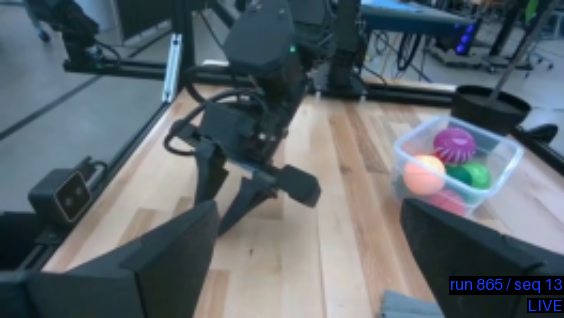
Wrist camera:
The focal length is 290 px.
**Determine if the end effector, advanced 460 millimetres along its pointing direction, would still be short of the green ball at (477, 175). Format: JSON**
{"answer": false}

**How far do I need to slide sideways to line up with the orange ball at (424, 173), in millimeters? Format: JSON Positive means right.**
{"right_mm": 154}

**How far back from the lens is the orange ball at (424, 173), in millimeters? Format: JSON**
{"answer_mm": 334}

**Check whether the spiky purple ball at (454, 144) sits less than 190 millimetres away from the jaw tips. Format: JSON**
{"answer": false}

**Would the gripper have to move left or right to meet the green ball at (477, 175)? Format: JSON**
{"answer": "right"}

